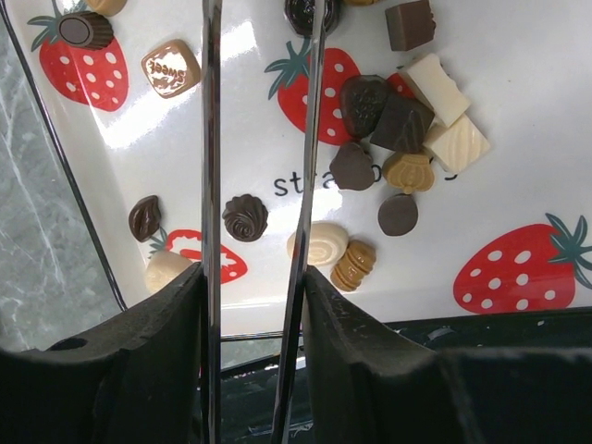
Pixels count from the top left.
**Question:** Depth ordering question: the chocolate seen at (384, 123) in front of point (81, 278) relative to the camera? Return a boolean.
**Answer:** true

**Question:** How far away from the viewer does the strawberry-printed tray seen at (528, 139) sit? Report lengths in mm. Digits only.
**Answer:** 225

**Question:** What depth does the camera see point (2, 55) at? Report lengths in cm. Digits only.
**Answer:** 22.3

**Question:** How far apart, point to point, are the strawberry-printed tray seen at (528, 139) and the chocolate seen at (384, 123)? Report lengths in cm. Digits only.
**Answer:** 8.5

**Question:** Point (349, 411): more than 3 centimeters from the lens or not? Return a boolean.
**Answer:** true

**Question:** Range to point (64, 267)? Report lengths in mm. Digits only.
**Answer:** 284

